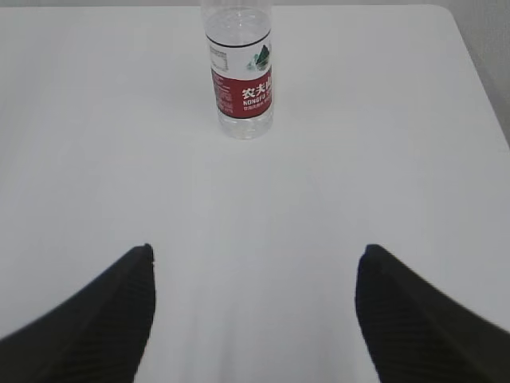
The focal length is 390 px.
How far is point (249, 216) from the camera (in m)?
0.381
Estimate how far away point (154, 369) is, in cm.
30.1
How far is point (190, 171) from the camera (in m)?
0.418
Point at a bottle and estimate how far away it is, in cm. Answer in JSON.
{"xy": [236, 24], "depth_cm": 33.9}
